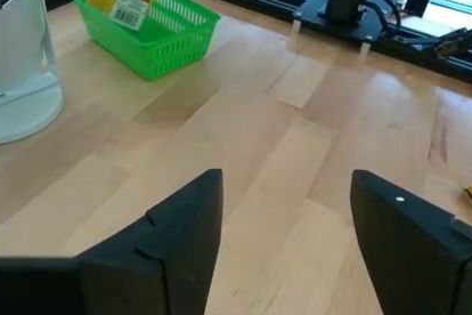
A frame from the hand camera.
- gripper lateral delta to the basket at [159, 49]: left 11.1cm
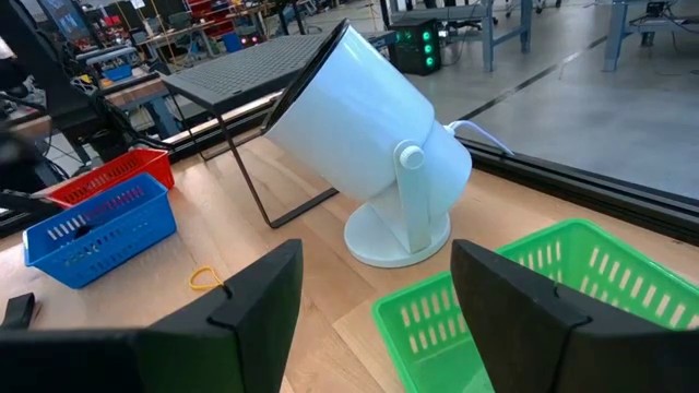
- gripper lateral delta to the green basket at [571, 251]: right 13.8cm
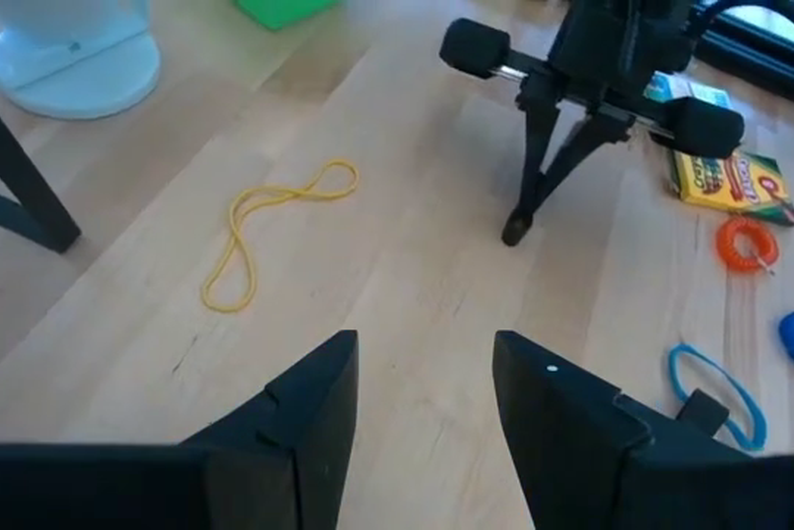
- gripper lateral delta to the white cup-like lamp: left 21.8cm
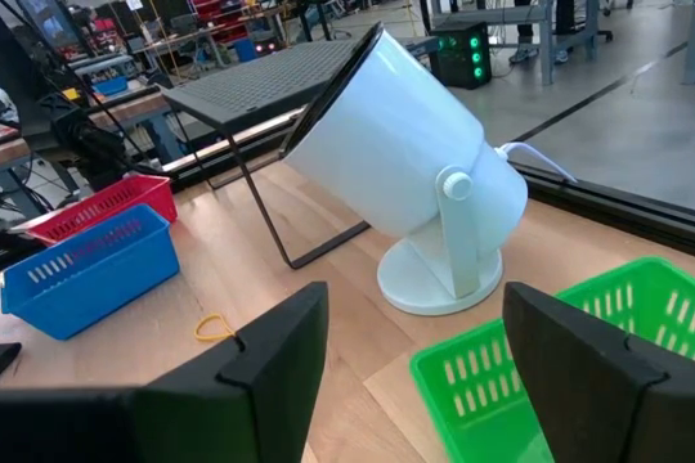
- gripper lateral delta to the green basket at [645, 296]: right 13.8cm
